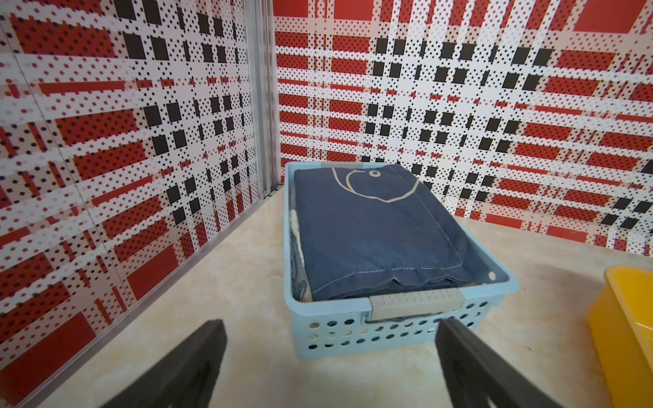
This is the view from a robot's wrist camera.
Looking down the gripper's axis, the fingertips are behind the pale blue perforated basket near (336,327) by six centimetres.
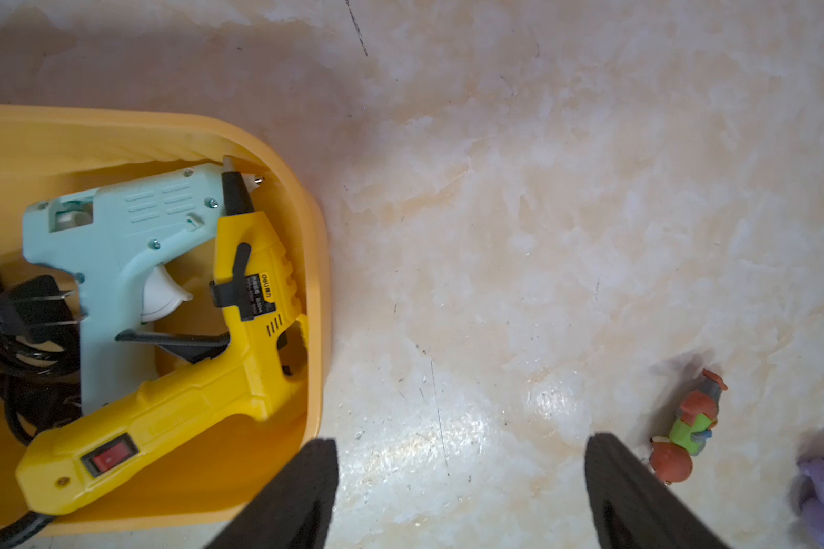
Looking down the gripper's axis, the fingertips are behind the pale blue glue gun near (108,234) by ten centimetres.
